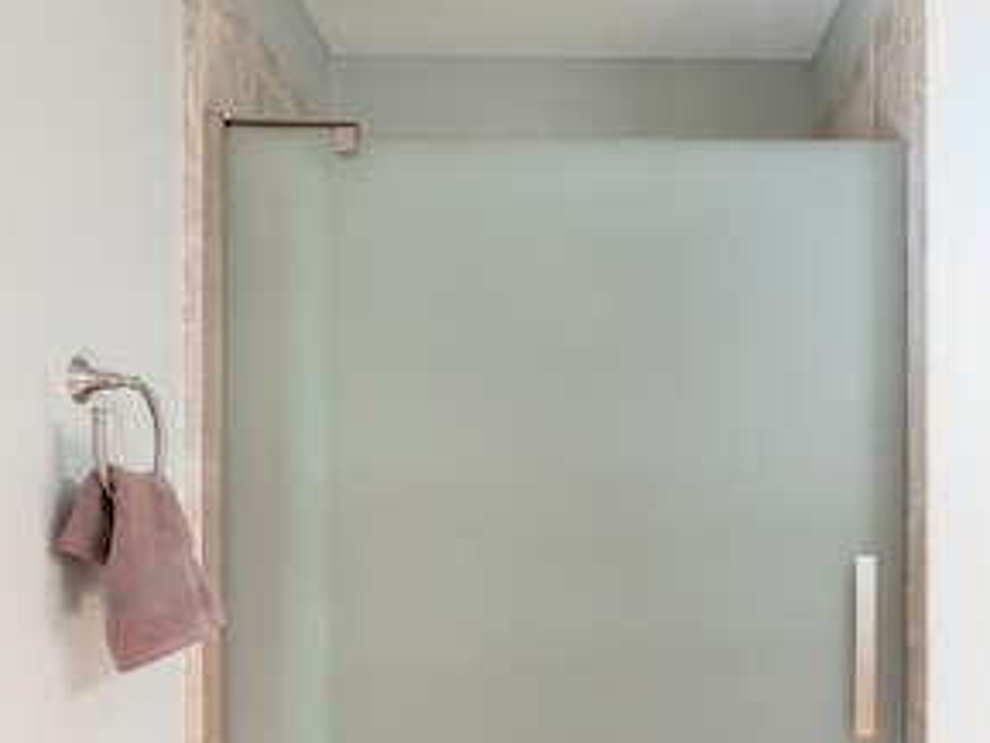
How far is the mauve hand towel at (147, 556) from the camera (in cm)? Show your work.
Edges: (90, 475), (168, 658)
Real size ≈ 25.9 cm
Size in pixels = √((168 − 90)² + (658 − 475)²) = 199 px
Focal length ≈ 1060 px
Distance from the camera = focal length × real size ÷ size in pixels = 1060 × 25.9 ÷ 199 = 138.0 cm
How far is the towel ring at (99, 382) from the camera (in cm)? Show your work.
Edges: (69, 360), (166, 443)
Real size ≈ 16.6 cm
Size in pixels = √((166 − 69)² + (443 − 360)²) = 128 px
Distance from the camera = focal length × real size ÷ size in pixels = 1060 × 16.6 ÷ 128 = 137.5 cm
